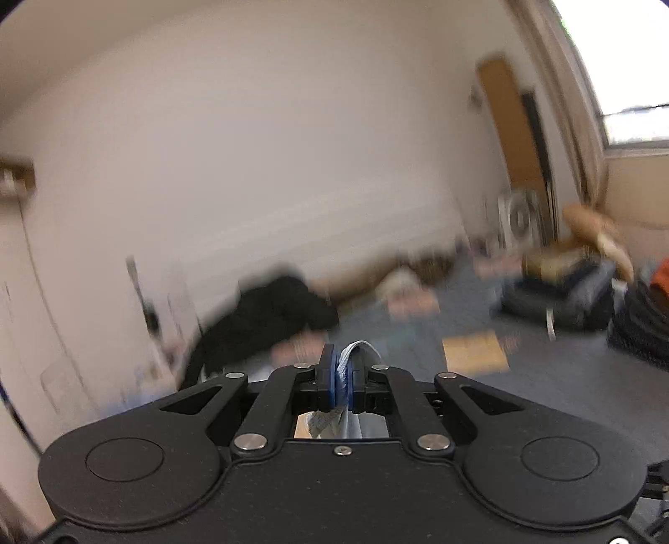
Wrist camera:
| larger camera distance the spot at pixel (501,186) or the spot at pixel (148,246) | The spot at pixel (501,186) |
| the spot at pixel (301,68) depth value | 5.1ft |
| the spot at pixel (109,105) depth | 4.2ft |
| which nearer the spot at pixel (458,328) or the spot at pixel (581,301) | The spot at pixel (581,301) |
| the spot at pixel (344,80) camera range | 5.3ft |
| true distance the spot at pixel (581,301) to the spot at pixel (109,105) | 8.0ft |
